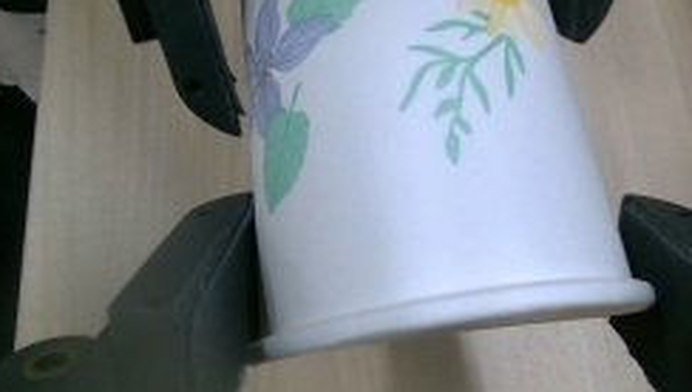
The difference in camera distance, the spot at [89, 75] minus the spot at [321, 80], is 11.4 centimetres.
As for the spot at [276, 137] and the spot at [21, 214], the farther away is the spot at [21, 214].
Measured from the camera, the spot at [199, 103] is 10.5 centimetres away.
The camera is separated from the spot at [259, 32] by 7.9 centimetres.
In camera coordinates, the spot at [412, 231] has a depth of 6.0 centimetres.
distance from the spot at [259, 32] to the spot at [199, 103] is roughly 3.0 centimetres
